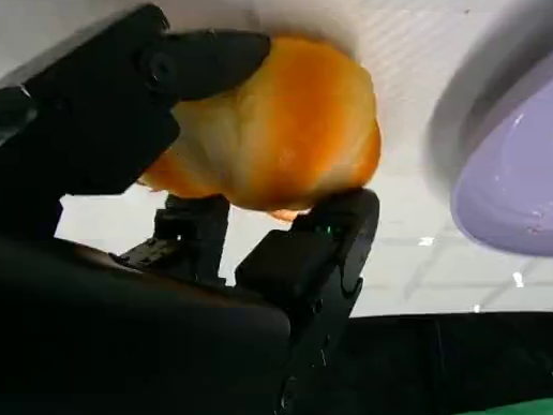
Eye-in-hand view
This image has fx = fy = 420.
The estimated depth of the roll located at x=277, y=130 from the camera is 4.4 inches.
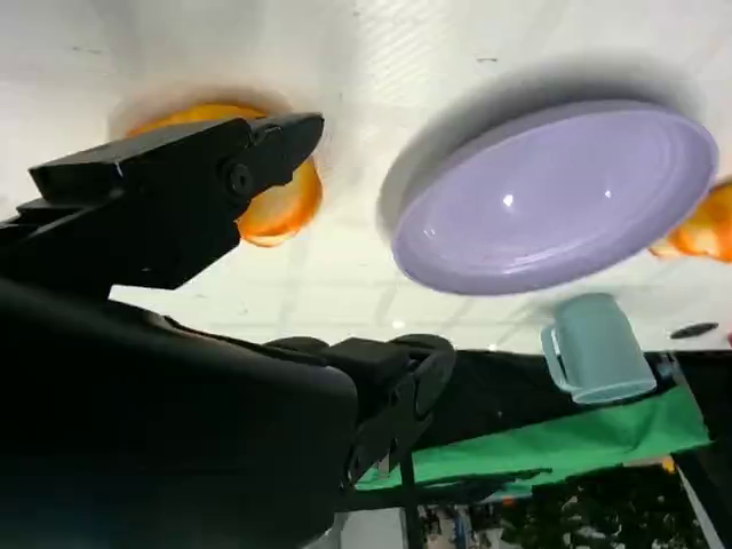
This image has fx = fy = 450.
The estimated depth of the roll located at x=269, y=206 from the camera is 8.9 inches.
